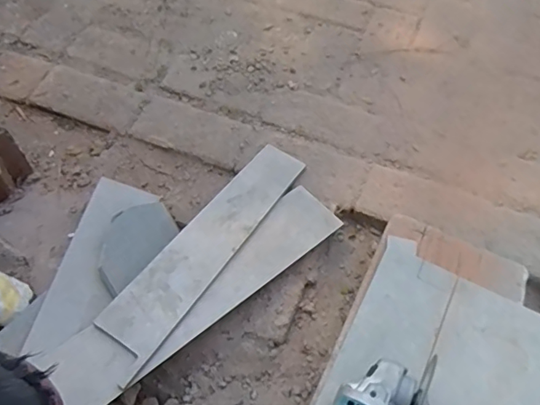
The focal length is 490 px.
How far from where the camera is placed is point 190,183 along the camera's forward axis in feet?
2.81

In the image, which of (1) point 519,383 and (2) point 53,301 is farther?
(2) point 53,301

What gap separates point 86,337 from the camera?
639mm

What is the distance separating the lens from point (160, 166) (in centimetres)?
86.9

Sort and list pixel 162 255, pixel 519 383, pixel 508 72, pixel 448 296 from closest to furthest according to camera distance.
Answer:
pixel 519 383, pixel 448 296, pixel 162 255, pixel 508 72

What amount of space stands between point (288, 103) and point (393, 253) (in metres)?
0.39

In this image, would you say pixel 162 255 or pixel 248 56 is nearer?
pixel 162 255

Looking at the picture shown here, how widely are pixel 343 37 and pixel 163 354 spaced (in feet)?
2.40

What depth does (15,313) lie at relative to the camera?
2.207 ft

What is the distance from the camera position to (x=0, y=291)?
67.2 cm

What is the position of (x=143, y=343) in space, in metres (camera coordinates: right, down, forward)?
(-0.163, 0.181, 0.639)

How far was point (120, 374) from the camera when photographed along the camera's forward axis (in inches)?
24.11

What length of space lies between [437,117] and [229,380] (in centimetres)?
58.6

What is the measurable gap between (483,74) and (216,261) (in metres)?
0.67

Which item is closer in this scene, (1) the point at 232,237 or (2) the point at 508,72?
(1) the point at 232,237

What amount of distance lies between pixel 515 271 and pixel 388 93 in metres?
0.41

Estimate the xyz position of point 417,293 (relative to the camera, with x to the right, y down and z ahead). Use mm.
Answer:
(191, 117, 641)

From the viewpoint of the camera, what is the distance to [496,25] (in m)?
1.06

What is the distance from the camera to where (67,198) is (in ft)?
2.77

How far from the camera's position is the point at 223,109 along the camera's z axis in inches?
35.78

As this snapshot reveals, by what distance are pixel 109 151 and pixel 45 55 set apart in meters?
0.30

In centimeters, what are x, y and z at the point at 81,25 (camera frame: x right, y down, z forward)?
(-41.1, -38.6, 105.0)

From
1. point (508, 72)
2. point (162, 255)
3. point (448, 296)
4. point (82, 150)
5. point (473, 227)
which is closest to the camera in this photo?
point (448, 296)
